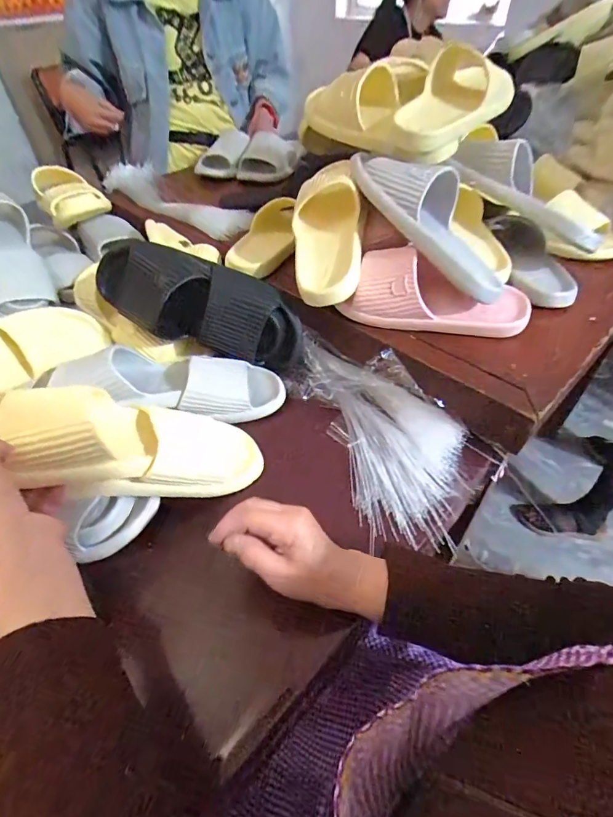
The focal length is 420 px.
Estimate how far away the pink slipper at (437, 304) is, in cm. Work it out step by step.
Opposite edges: (339, 304), (527, 325)
Physical size across the line of sight ≈ 24.3 cm
Apparent size = √((527 − 339)² + (325 − 304)²) = 189 px
Distance = focal length × physical size / apparent size = 420 × 24.3 / 189 = 54.0 cm
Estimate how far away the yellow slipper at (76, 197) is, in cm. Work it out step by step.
Opposite edges: (37, 201), (110, 201)
Physical size across the line of sight ≈ 13.7 cm
Apparent size = 110 − 37 = 73 px
Distance = focal length × physical size / apparent size = 420 × 13.7 / 73 = 78.8 cm
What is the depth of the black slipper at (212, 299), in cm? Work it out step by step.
Opposite edges: (96, 269), (302, 338)
Physical size across the line of sight ≈ 30.3 cm
Apparent size = √((302 − 96)² + (338 − 269)²) = 217 px
Distance = focal length × physical size / apparent size = 420 × 30.3 / 217 = 58.6 cm
